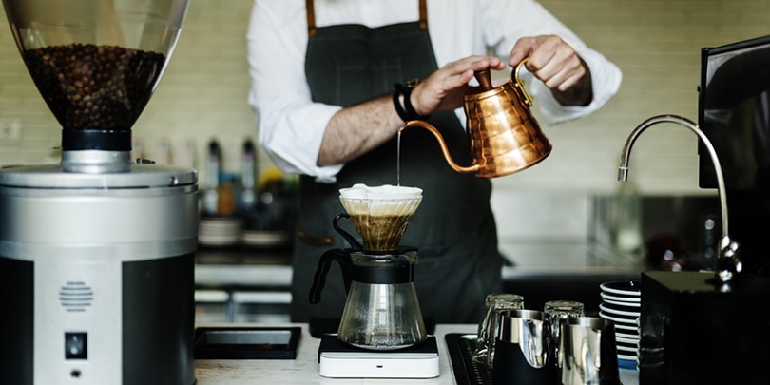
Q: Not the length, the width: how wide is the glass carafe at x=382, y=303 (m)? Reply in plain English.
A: 0.10m
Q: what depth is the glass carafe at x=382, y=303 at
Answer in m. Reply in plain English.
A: 1.40m from the camera.
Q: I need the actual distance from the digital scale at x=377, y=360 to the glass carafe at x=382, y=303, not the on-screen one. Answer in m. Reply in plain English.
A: About 0.06m, straight-line.
